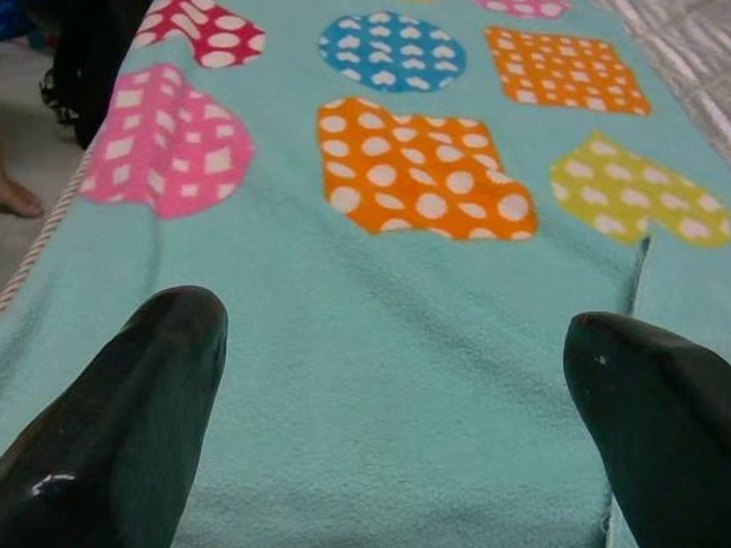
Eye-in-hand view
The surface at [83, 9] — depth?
822 millimeters
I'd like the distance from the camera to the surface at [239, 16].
473 millimeters
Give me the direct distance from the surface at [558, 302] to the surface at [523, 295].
19 millimeters
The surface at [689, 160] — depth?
417 millimeters
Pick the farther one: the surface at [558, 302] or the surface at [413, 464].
The surface at [558, 302]
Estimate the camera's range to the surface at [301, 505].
207 millimeters
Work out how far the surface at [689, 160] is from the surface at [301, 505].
391 millimeters
